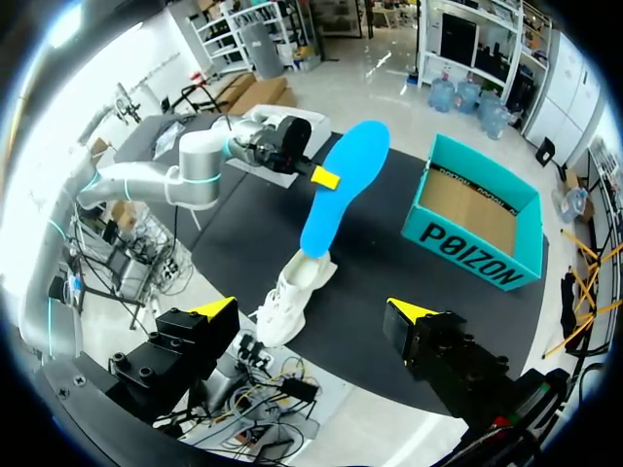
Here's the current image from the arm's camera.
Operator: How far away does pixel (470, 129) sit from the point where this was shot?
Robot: 160.8cm.
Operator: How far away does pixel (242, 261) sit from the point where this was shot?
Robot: 58.9cm.
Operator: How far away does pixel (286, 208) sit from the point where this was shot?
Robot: 63.4cm.
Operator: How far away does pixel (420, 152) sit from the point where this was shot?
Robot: 159.6cm.
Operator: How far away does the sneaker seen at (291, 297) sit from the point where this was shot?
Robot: 40.3cm.
